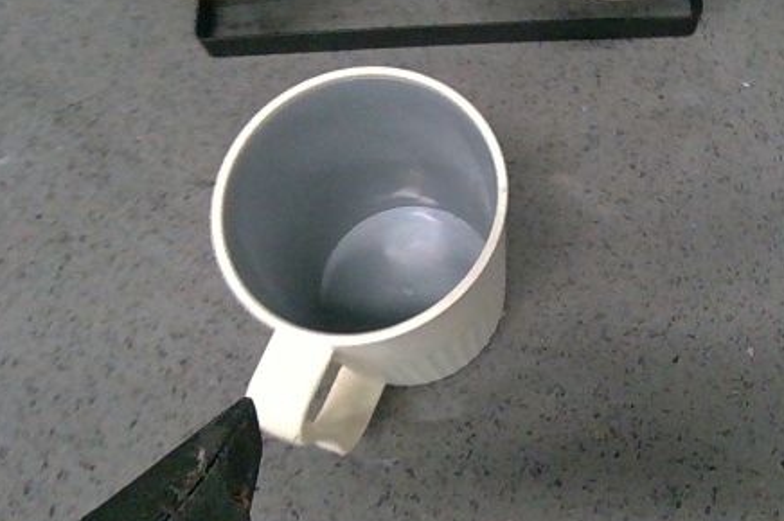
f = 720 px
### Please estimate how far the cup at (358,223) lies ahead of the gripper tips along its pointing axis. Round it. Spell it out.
nineteen centimetres

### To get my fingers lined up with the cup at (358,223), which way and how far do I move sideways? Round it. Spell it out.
left six centimetres

